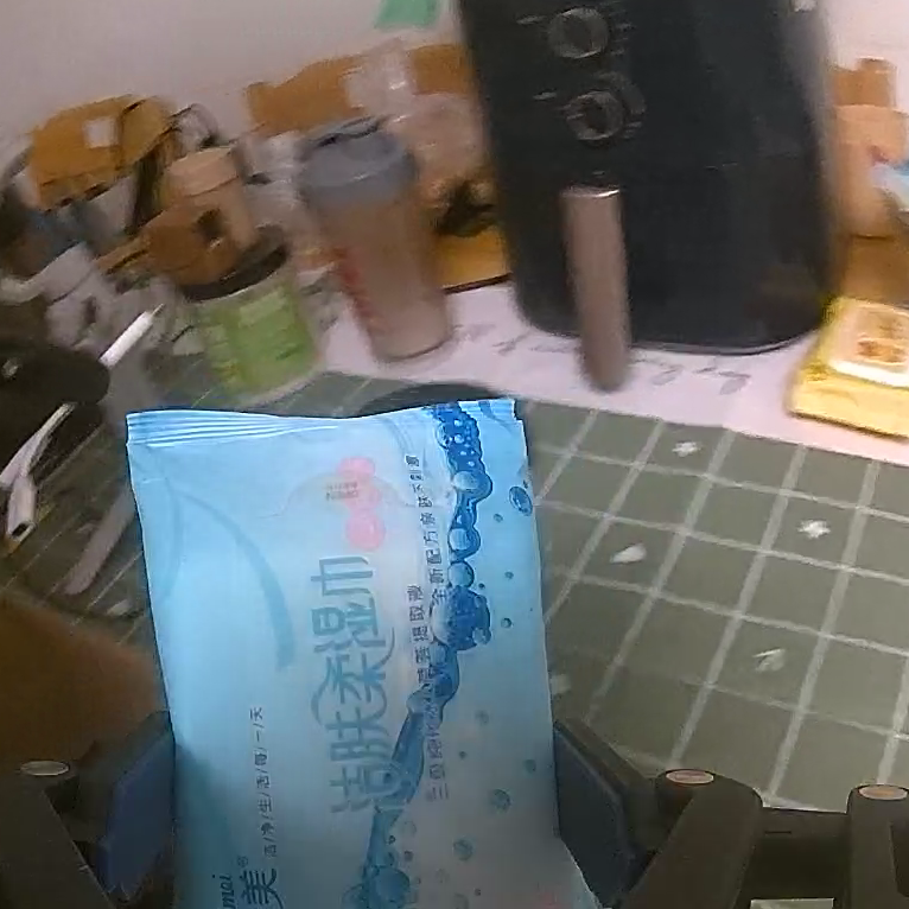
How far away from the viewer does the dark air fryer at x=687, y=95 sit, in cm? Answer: 46.9 cm.
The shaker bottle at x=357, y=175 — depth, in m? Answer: Roughly 0.572 m from the viewpoint.
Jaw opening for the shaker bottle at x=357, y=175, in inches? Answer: Just about 2.8 in.
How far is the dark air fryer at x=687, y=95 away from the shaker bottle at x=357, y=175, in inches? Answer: Straight line: 8.9 in.
